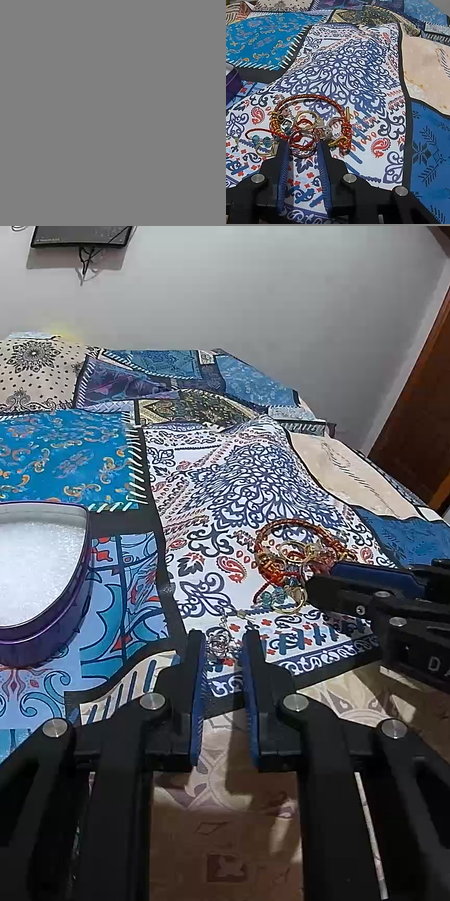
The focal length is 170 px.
For the point at [391, 187] versus the point at [404, 94], closer to the camera is the point at [391, 187].
Looking through the camera, the point at [318, 139] is about one hundred twenty-eight millimetres away.
In the real scene, the point at [433, 82] and the point at [391, 187] are separated by one hundred sixty-two millimetres, point to point.
Looking through the camera, the point at [227, 174] is about ninety-seven millimetres away.
Looking through the camera, the point at [307, 177] is about one hundred six millimetres away.
The estimated depth of the point at [320, 70] from the camera is one hundred sixty-five millimetres.
From the look of it, the point at [433, 82] is two hundred four millimetres from the camera.
distance from the point at [404, 94] to the point at [320, 70] is roughly eighty-nine millimetres
